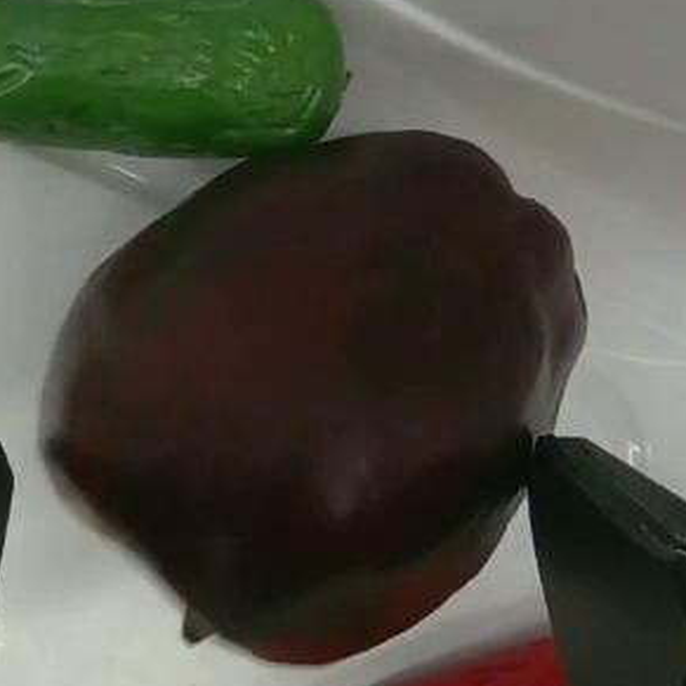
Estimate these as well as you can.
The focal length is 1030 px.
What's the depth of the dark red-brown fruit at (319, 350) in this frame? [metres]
Roughly 0.130 metres.
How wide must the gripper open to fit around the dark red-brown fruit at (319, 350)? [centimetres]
Roughly 7.5 centimetres.
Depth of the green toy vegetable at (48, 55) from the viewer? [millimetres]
Roughly 149 millimetres.
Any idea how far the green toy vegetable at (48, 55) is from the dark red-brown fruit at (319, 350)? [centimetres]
Roughly 6.1 centimetres.
